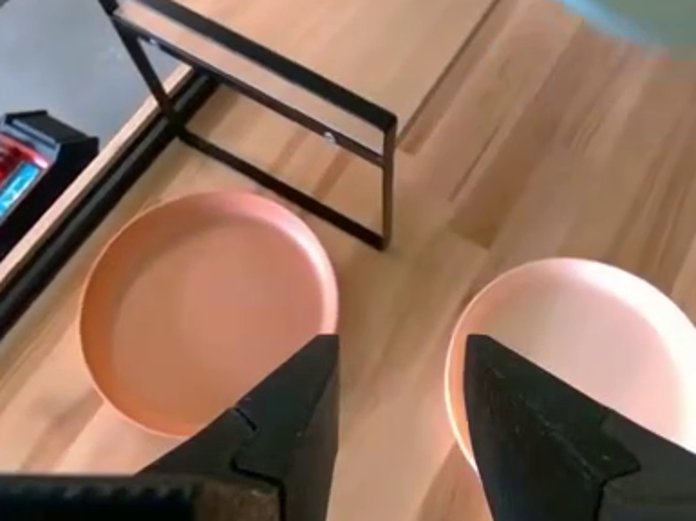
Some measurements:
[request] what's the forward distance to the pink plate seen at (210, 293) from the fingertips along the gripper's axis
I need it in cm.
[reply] 31.1 centimeters more.
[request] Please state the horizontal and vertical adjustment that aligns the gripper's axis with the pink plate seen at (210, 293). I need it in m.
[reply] Shift 0.122 meters to the left and 0.120 meters down.
